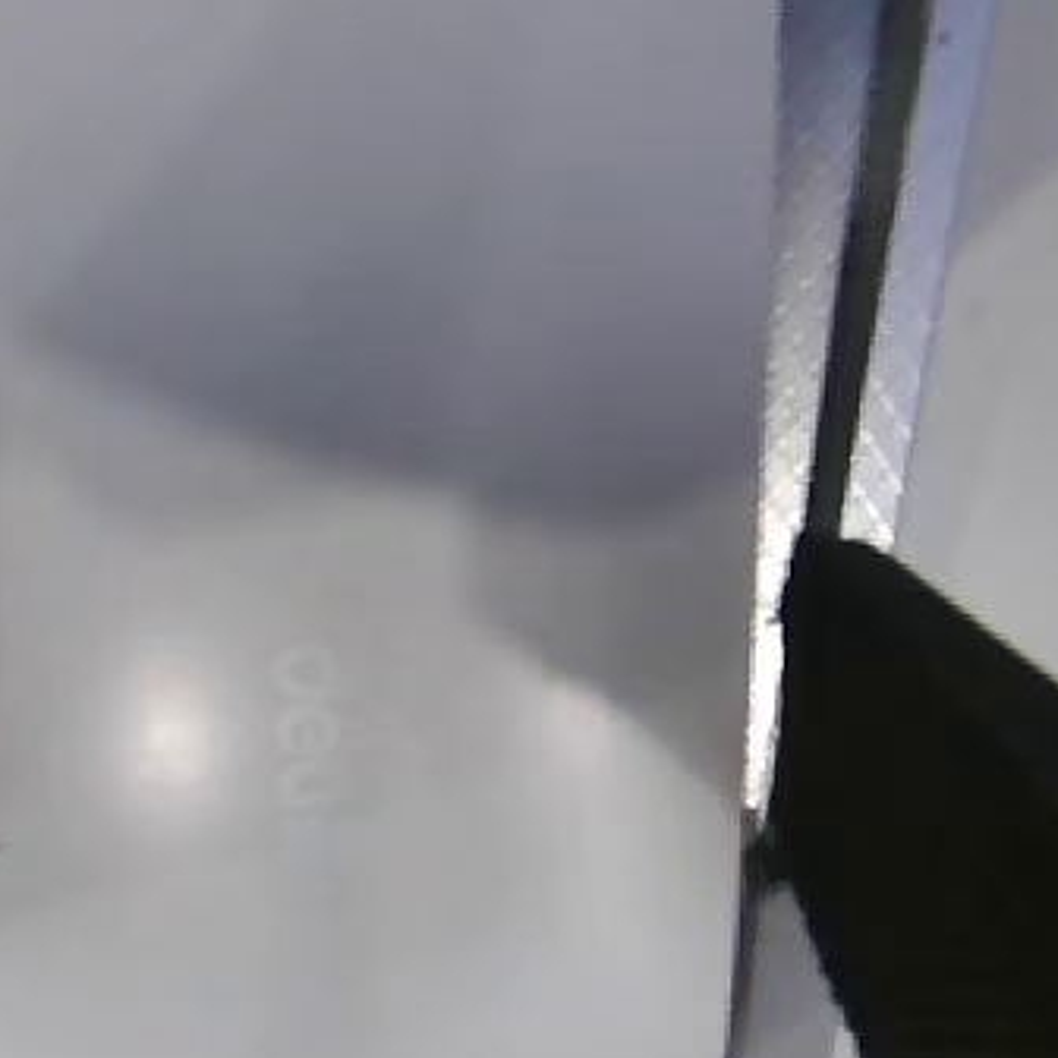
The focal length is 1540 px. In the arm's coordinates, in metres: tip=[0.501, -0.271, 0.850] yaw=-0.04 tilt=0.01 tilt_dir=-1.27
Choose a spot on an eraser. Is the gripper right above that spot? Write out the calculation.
Eraser: at (278, 247)
Where the gripper would land: (332, 638)
Error right in the image ≈ -0.003 m
Error up in the image ≈ 0.037 m
Image right, in the arm's axes = (cos(yaw), sin(yaw)) = (cos(-0.04), sin(-0.04)) = (0.999, -0.040)
Image up, in the arm's axes = (-sin(yaw), cos(yaw)) = (0.040, 0.999)
Move = error right · image right + error up · image up = -0.003 · (0.999, -0.040) + 0.037 · (0.040, 0.999) = (-0.002, 0.037) m
Target = tip + move = (0.501, -0.271) + (-0.002, 0.037) = (0.499, -0.234) m
Length of the move = √((-0.002)² + 0.037²) = 0.037 m
Lined up (within 0.02 m)? 0.037 ≥ 0.02, so no
